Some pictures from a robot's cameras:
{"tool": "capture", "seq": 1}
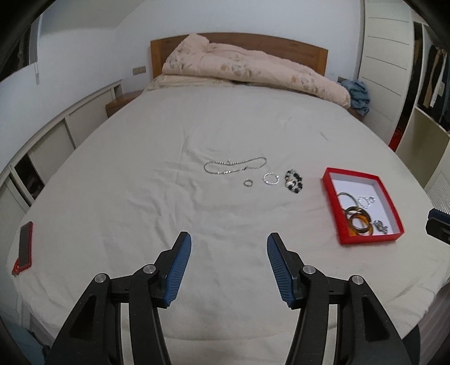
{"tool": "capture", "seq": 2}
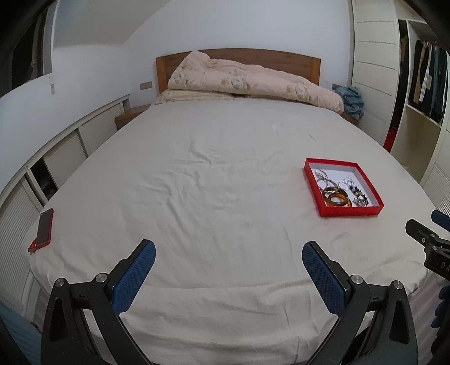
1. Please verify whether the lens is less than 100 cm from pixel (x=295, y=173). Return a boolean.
True
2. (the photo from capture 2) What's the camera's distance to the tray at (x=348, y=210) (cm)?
34.4 cm
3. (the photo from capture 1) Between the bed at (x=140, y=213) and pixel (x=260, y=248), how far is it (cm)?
24.6 cm
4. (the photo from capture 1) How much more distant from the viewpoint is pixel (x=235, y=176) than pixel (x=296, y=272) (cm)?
33.8 cm
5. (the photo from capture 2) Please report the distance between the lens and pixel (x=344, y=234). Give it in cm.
31.8 cm
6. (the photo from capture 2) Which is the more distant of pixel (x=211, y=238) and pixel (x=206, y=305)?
Pixel (x=211, y=238)
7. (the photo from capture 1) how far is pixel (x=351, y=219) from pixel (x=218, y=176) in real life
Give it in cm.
33.0 cm
